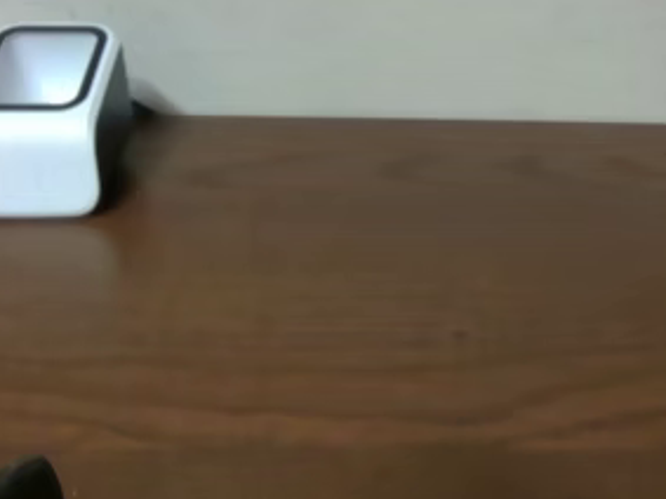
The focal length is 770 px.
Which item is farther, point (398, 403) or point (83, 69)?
point (83, 69)

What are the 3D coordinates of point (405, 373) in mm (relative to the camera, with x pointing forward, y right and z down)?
(360, 36, 58)

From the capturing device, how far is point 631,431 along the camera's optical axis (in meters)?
0.32

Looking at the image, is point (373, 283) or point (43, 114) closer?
point (373, 283)

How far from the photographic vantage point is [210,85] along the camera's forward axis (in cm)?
61.0

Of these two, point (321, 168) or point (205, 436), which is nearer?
point (205, 436)

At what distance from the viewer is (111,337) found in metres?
0.39

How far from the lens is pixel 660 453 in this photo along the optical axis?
0.31 metres

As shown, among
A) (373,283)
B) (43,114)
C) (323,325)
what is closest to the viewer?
(323,325)

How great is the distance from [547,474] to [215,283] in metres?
0.21

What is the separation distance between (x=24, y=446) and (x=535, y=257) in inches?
10.87

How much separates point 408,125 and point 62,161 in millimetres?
258

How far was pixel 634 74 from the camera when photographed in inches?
22.47

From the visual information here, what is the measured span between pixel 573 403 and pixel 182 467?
0.17 m

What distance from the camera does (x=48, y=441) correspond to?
0.34 metres

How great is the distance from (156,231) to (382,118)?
0.22 m

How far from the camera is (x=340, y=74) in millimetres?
594

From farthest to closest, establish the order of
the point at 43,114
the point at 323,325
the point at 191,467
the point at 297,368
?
the point at 43,114
the point at 323,325
the point at 297,368
the point at 191,467

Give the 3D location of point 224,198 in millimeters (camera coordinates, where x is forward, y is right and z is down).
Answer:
(507, -68, -33)

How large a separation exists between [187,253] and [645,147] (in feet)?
1.14

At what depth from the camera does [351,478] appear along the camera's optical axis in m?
0.31

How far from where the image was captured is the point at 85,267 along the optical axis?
0.45m

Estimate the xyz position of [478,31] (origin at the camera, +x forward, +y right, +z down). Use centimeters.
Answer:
(56.5, 11.1, -16.5)
